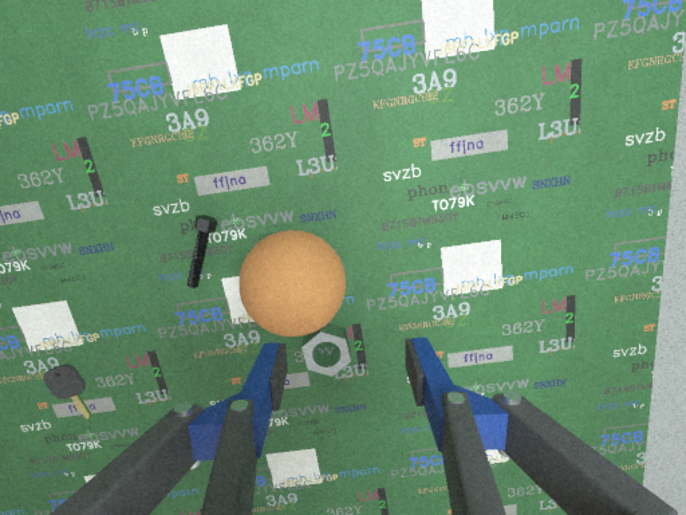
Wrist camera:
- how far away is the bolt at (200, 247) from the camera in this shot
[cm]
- approximately 27.5 centimetres
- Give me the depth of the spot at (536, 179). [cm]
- approximately 27.1 centimetres
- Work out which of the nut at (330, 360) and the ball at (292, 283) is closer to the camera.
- the ball
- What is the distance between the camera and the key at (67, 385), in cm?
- approximately 31.5 centimetres
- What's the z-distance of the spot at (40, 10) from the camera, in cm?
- approximately 24.1 centimetres
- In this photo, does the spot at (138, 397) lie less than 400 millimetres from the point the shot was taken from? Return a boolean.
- true
